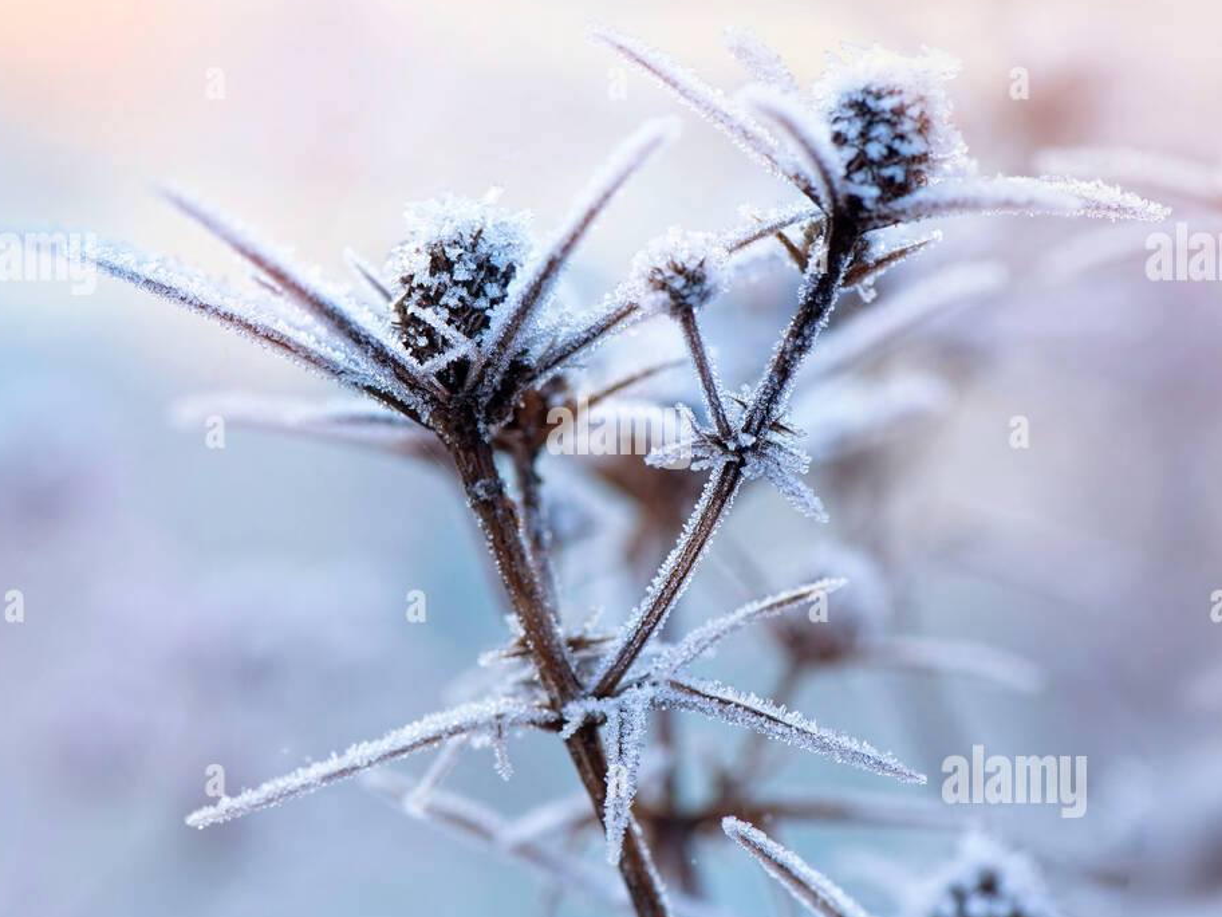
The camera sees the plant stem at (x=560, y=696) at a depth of 0.119 metres.
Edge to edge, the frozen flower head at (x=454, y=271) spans 0.008 metres.
